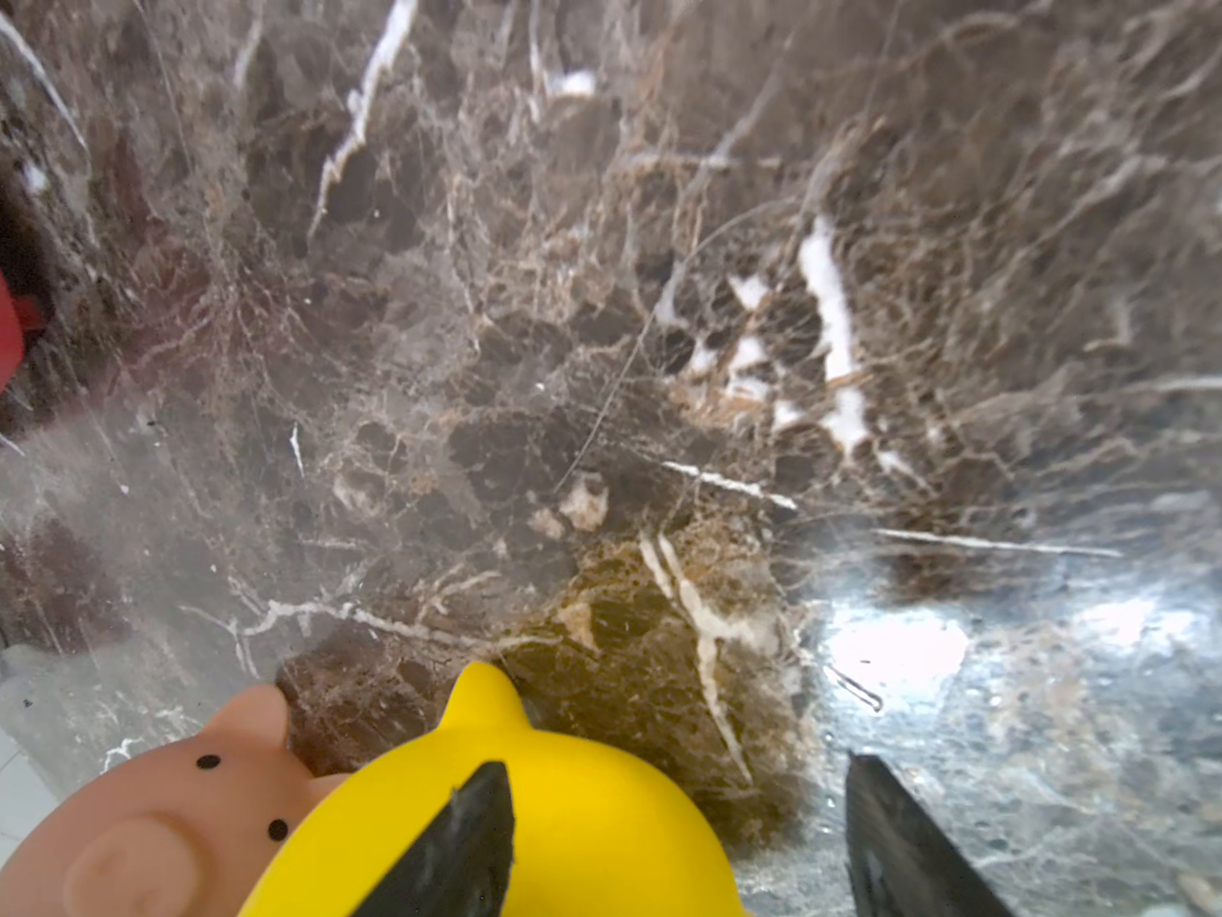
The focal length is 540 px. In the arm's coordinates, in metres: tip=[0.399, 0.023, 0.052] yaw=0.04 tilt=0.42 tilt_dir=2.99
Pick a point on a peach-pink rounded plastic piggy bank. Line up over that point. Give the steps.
Peach-pink rounded plastic piggy bank: pixel (149, 836)
Spot straight below the gripper: (750, 642)
Gap right in the image ≈ -0.188 m
Gap up in the image ≈ -0.093 m
Image right, in the arm's axes = (cos(yaw), sin(yaw)) = (cos(0.04), sin(0.04)) = (0.999, 0.040)
Image up, in the arm's axes = (-sin(yaw), cos(yaw)) = (-0.040, 0.999)
Move = gap right × image right + gap up × image up = -0.188 × (0.999, 0.040) + (-0.093) × (-0.040, 0.999) = (-0.184, -0.100) m
Goal = tip + move = (0.399, 0.023) + (-0.184, -0.100) = (0.215, -0.077) m
Distance to move = √((-0.184)² + (-0.100)²) = 0.209 m
Lined up before moving (within 0.02 m)? 0.209 ≥ 0.02, so no
